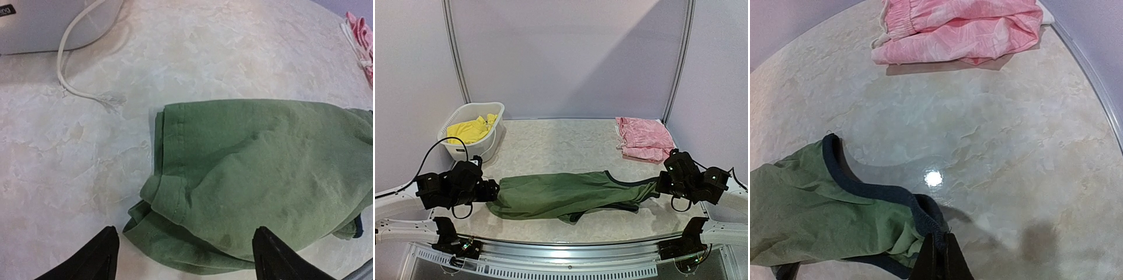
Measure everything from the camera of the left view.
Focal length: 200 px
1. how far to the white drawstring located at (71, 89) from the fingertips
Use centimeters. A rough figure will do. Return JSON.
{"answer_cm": 21}
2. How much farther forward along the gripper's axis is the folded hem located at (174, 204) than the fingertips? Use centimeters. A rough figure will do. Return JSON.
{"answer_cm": 5}
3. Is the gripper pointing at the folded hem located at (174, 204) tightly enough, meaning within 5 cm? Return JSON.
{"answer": true}
